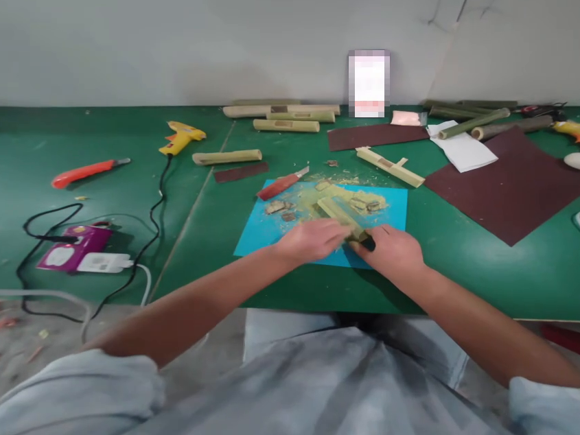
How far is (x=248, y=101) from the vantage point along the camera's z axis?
0.589 m

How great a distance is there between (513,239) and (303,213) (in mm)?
389

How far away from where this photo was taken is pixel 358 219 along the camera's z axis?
393 mm

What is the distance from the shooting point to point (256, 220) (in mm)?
461

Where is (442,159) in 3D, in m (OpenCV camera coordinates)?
(0.317, -0.164, 0.388)

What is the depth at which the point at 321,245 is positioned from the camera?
0.328 meters

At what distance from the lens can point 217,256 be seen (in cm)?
45.3

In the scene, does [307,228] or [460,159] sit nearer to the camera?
[307,228]

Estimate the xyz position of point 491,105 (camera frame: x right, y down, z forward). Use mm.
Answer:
(459, -353, 386)

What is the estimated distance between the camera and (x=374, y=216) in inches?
15.14

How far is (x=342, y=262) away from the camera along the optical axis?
1.211 ft

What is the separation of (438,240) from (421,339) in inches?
11.33

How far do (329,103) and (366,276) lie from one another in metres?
0.522

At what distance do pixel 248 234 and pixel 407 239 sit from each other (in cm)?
29.0

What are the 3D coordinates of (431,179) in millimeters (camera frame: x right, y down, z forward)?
(279, -101, 379)

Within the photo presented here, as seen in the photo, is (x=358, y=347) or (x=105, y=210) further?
(x=105, y=210)

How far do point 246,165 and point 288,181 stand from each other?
0.434ft

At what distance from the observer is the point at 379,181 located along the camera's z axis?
1.352ft

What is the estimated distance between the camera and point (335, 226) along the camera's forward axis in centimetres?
33.5

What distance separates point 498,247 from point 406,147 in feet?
1.079

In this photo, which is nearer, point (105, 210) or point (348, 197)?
point (348, 197)
